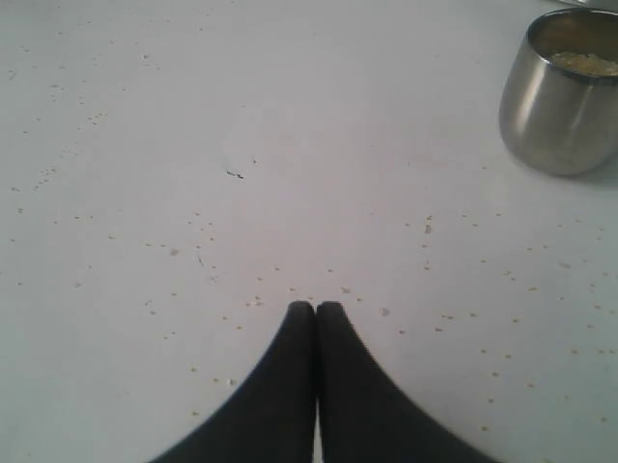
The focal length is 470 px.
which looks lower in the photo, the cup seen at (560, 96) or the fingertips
In the photo, the fingertips appear lower than the cup seen at (560, 96).
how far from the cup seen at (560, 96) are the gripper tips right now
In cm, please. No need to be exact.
Looks like 20 centimetres.
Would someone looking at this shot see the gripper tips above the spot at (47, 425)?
Yes.
